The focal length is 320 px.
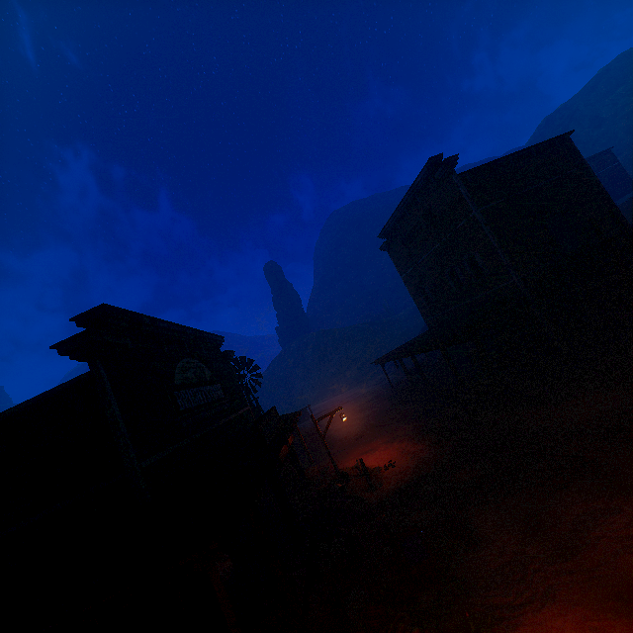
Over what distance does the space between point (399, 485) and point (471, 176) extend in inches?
610

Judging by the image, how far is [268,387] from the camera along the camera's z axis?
262ft

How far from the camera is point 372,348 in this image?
59094mm

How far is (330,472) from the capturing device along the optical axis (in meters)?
17.0

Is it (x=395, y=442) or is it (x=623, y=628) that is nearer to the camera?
(x=623, y=628)

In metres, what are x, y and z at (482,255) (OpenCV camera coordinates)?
(9.00, -3.30, 17.19)

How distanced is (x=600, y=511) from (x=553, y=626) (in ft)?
9.57

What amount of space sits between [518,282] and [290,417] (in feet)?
42.6

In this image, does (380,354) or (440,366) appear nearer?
(440,366)

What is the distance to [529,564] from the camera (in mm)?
6277

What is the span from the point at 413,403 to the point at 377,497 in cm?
1165

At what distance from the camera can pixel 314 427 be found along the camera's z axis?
24.9 m

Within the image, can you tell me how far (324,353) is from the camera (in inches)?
2608

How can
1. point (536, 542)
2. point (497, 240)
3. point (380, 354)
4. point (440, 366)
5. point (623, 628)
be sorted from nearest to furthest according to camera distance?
point (623, 628) < point (536, 542) < point (497, 240) < point (440, 366) < point (380, 354)

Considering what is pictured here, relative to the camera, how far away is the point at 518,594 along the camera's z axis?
580 centimetres

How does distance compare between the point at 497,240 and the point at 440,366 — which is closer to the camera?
the point at 497,240

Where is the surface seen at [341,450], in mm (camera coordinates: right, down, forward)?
(1601, 8508, 20094)

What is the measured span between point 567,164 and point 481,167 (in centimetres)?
536

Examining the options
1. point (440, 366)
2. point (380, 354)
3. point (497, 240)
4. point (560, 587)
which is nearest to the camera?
point (560, 587)

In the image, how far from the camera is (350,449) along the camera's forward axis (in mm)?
19453

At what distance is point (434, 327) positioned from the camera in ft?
79.8

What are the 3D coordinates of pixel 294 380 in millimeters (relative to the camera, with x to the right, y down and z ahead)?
(-5124, 14689, 72875)

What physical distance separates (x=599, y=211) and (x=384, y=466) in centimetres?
1795
